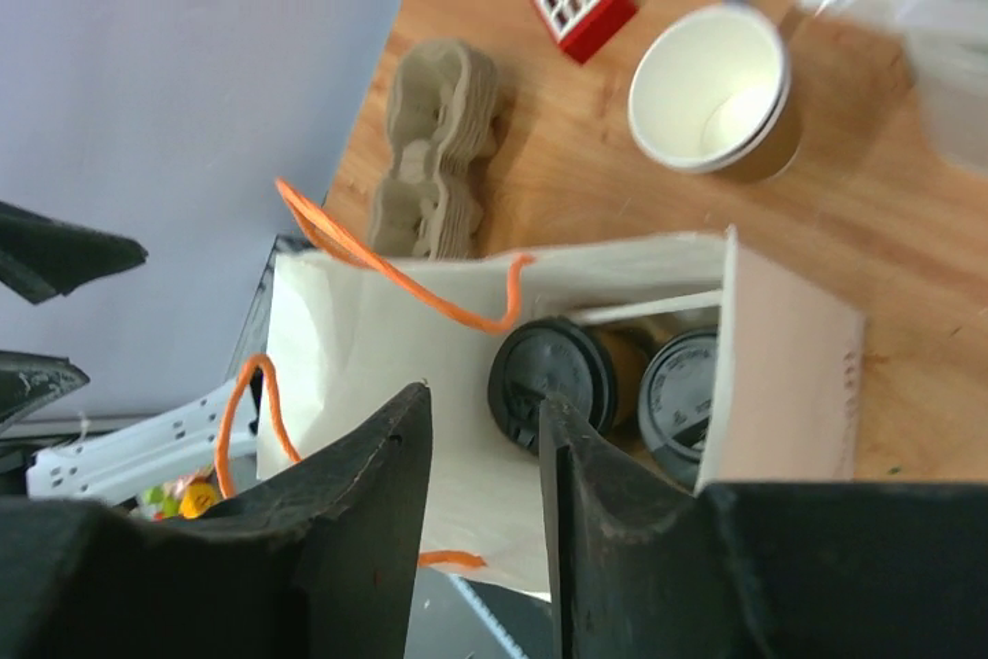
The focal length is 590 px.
distance from camera to the paper-wrapped straw near column 645, row 305 = 35.2 centimetres
the paper-wrapped straw near column 645, row 305 L/R = right
